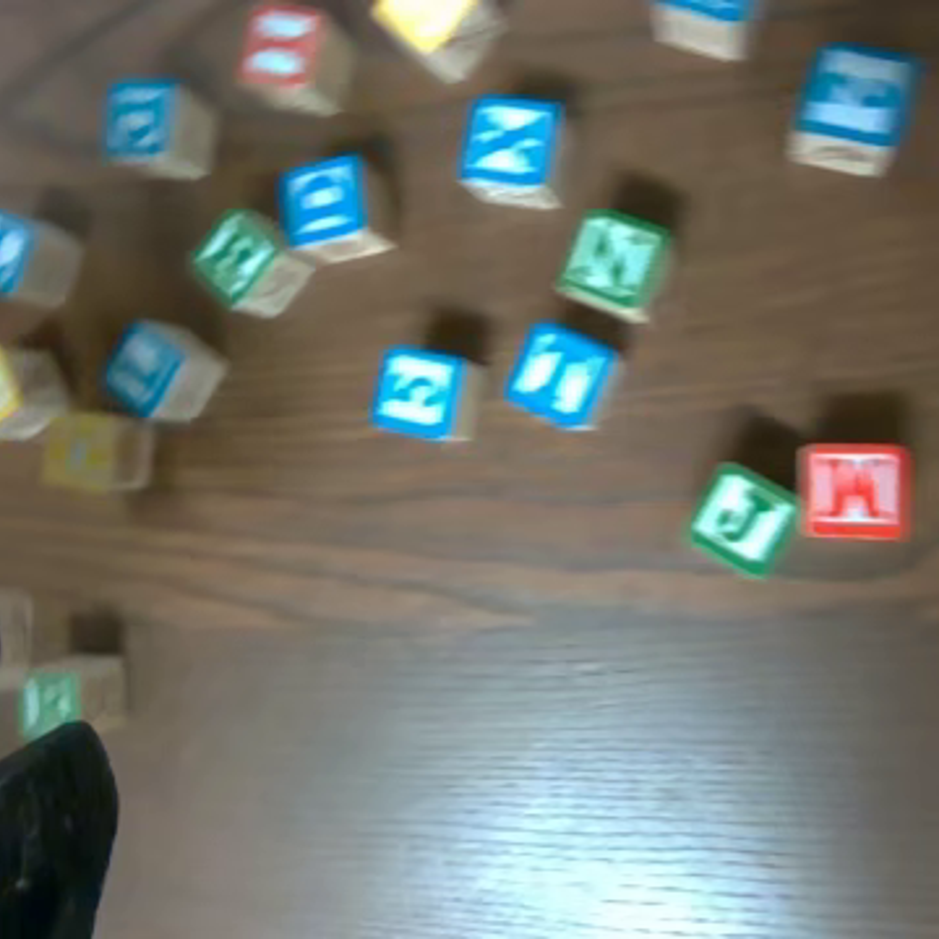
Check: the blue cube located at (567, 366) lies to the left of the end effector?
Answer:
No
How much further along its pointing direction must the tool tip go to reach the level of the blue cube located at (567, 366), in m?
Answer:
0.214 meters
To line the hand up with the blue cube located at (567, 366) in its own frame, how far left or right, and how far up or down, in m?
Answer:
Right by 0.017 meters / down by 0.021 meters
